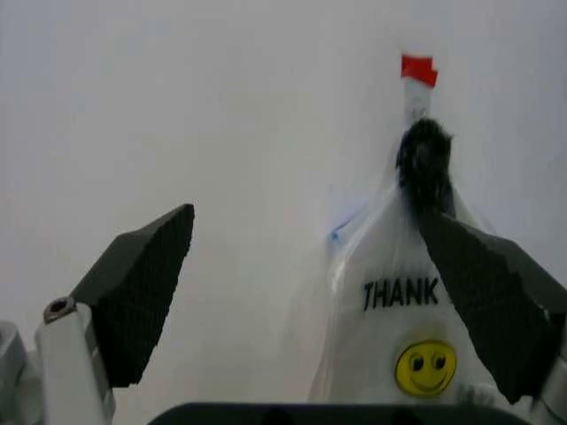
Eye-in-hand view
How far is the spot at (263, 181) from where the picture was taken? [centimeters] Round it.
About 40 cm
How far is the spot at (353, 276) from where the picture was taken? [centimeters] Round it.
About 35 cm
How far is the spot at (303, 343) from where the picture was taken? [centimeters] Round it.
About 42 cm
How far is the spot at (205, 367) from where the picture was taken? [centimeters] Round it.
About 40 cm
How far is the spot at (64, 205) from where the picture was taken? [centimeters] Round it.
About 36 cm
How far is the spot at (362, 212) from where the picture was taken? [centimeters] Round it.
About 42 cm
